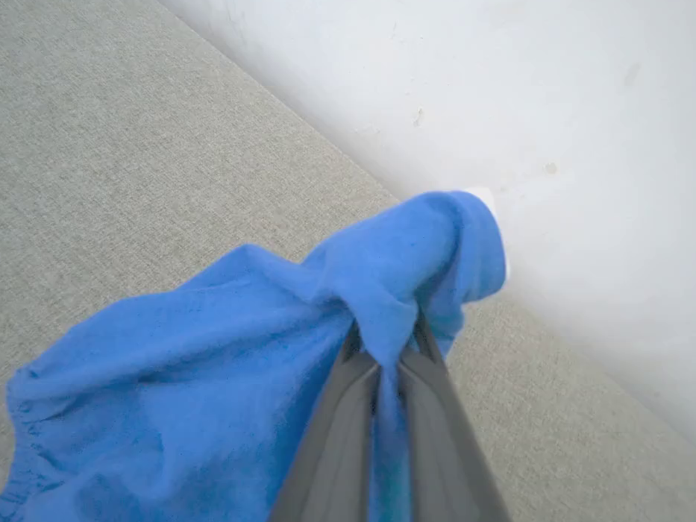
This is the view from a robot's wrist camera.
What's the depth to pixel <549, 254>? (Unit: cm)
34.5 cm
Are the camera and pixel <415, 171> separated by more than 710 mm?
nope
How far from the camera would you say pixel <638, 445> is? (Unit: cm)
24.4 cm
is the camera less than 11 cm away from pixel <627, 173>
nope
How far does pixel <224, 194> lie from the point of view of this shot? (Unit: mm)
242 mm
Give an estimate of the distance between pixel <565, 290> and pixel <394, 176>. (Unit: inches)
8.7 in
